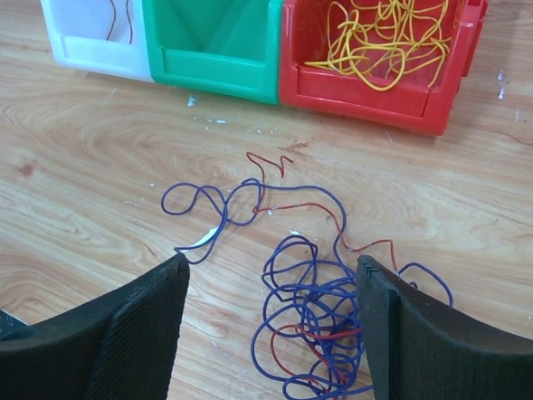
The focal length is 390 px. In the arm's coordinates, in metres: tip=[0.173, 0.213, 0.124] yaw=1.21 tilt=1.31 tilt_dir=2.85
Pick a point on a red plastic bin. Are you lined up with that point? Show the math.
Red plastic bin: pixel (413, 108)
Going straight down, the gripper lands at: (322, 318)
Error right in the picture ≈ 0.070 m
Error up in the picture ≈ 0.125 m
Picture right, in the arm's axes = (cos(yaw), sin(yaw)) = (cos(1.21), sin(1.21)) = (0.353, 0.936)
Picture up, in the arm's axes = (-sin(yaw), cos(yaw)) = (-0.936, 0.353)
Move = error right × picture right + error up × picture up = 0.070 × (0.353, 0.936) + 0.125 × (-0.936, 0.353) = (-0.092, 0.110) m
Target = tip + move = (0.173, 0.213) + (-0.092, 0.110) = (0.081, 0.323) m
Distance to move = √((-0.092)² + 0.110²) = 0.143 m
Lined up (within 0.02 m)? 0.143 ≥ 0.02, so no
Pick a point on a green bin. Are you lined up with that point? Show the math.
Green bin: pixel (211, 36)
Going straight down, the gripper lands at: (322, 318)
Error right in the picture ≈ -0.097 m
Error up in the picture ≈ 0.266 m
Picture right, in the arm's axes = (cos(yaw), sin(yaw)) = (cos(1.21), sin(1.21)) = (0.353, 0.936)
Picture up, in the arm's axes = (-sin(yaw), cos(yaw)) = (-0.936, 0.353)
Move = error right × picture right + error up × picture up = -0.097 × (0.353, 0.936) + 0.266 × (-0.936, 0.353) = (-0.283, 0.003) m
Target = tip + move = (0.173, 0.213) + (-0.283, 0.003) = (-0.110, 0.216) m
Distance to move = √((-0.283)² + 0.003²) = 0.283 m
Lined up (within 0.02 m)? 0.283 ≥ 0.02, so no
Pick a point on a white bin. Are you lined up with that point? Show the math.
White bin: pixel (77, 18)
Going straight down, the gripper lands at: (322, 318)
Error right in the picture ≈ -0.221 m
Error up in the picture ≈ 0.282 m
Picture right, in the arm's axes = (cos(yaw), sin(yaw)) = (cos(1.21), sin(1.21)) = (0.353, 0.936)
Picture up, in the arm's axes = (-sin(yaw), cos(yaw)) = (-0.936, 0.353)
Move = error right × picture right + error up × picture up = -0.221 × (0.353, 0.936) + 0.282 × (-0.936, 0.353) = (-0.342, -0.107) m
Target = tip + move = (0.173, 0.213) + (-0.342, -0.107) = (-0.169, 0.106) m
Distance to move = √((-0.342)² + (-0.107)²) = 0.358 m
Lined up (within 0.02 m)? 0.358 ≥ 0.02, so no
